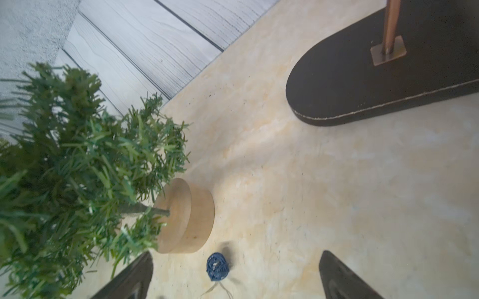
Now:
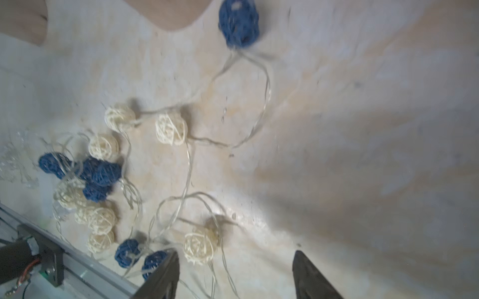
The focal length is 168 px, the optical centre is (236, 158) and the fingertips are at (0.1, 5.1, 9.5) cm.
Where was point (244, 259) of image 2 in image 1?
out of view
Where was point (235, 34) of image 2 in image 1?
[215, 279]
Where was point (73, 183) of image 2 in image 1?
out of view
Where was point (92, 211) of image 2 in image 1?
out of view
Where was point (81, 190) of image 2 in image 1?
out of view
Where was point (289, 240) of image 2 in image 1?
out of view
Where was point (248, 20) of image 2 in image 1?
[222, 271]
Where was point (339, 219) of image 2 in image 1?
out of view
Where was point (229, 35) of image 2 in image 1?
[212, 277]
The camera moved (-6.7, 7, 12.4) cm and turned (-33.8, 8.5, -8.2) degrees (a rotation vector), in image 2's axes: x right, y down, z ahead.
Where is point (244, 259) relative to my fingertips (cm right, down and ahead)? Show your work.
Same point in image 1: out of view, so can't triangulate
Estimated depth ~ 14.5 cm
Right of the camera ~ 0.7 cm
Down from the camera ~ 8.1 cm
From the fingertips = (right, down, depth) - fingertips = (0.7, 8.1, 14.5) - (0.1, 5.1, 9.5) = (0.6, 3.0, 5.0) cm
Between the fingers? no
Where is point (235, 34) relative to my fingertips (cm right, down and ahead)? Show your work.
Same point in image 1: (215, 279)
Lens distortion: small, but non-square pixels can throw off triangulation
Estimated depth ~ 11.1 cm
Right of the camera ~ -0.1 cm
Down from the camera ~ -7.8 cm
From the fingertips = (right, down, depth) - fingertips = (-0.1, -7.8, 11.1) - (0.1, 5.1, 9.5) = (-0.2, -12.9, 1.6) cm
Between the fingers? no
